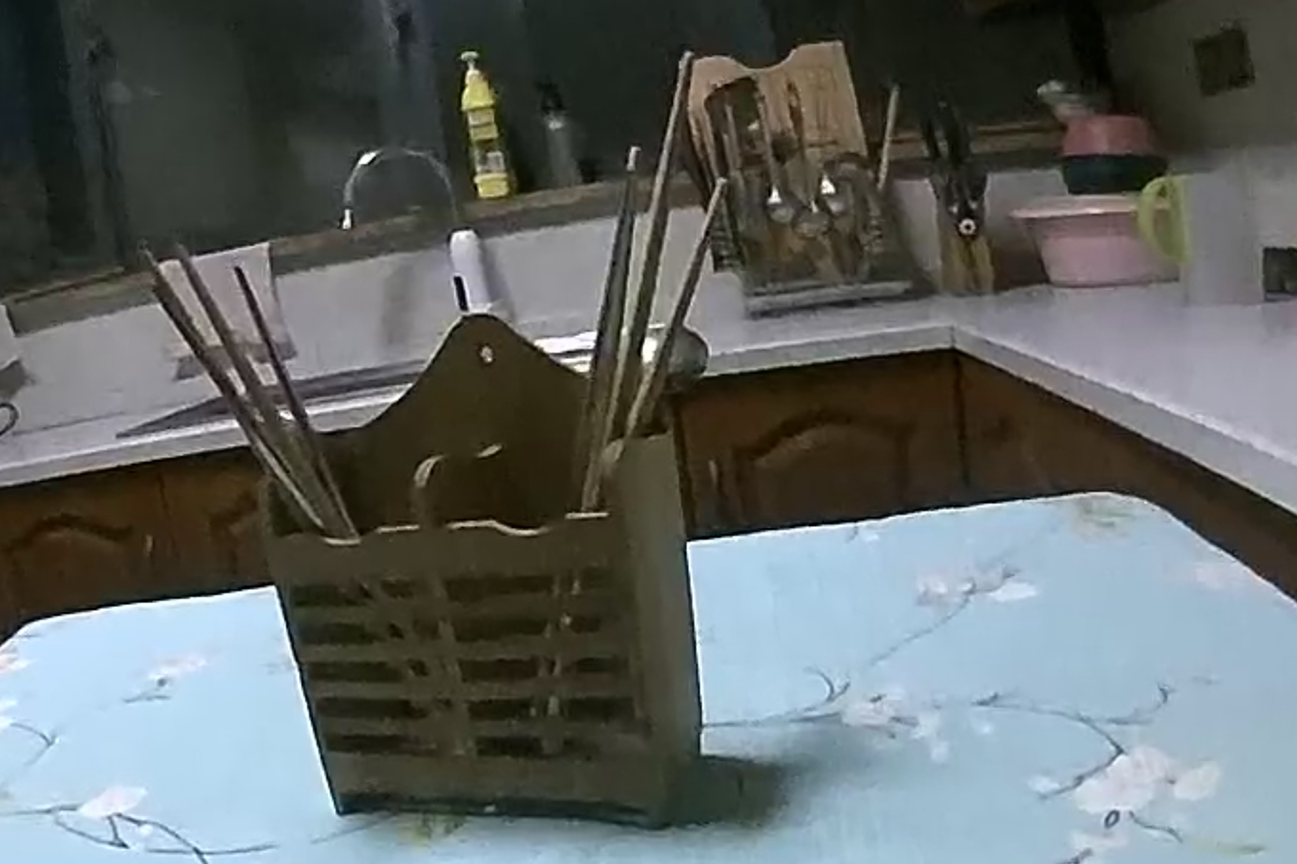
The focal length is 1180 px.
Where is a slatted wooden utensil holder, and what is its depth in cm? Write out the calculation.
Position in the image: (494, 653)
Edge pixels: (459, 325), (499, 810)
Size in the image = √((499 - 459)² + (810 - 325)²) = 487 px
True size ≈ 19.2 cm
Depth = focal length · true size / size in the image = 1180 · 19.2 / 487 = 46.5 cm
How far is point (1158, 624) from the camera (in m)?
0.487
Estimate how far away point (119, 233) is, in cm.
225.1
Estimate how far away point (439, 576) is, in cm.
42.3
